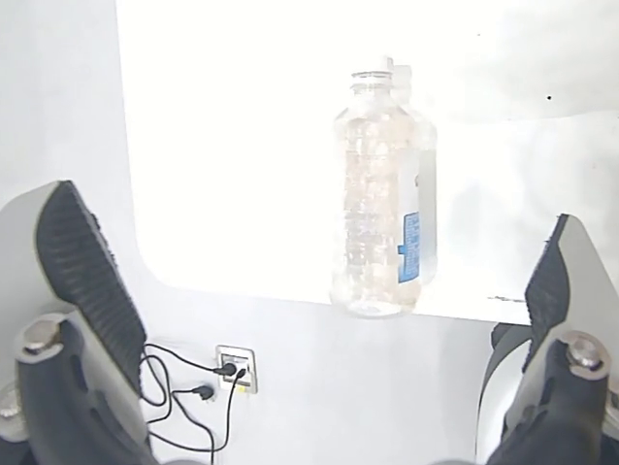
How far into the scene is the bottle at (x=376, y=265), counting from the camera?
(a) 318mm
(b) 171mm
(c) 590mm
a
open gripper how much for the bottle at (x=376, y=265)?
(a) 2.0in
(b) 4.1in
a
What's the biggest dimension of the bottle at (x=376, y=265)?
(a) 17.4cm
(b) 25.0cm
a
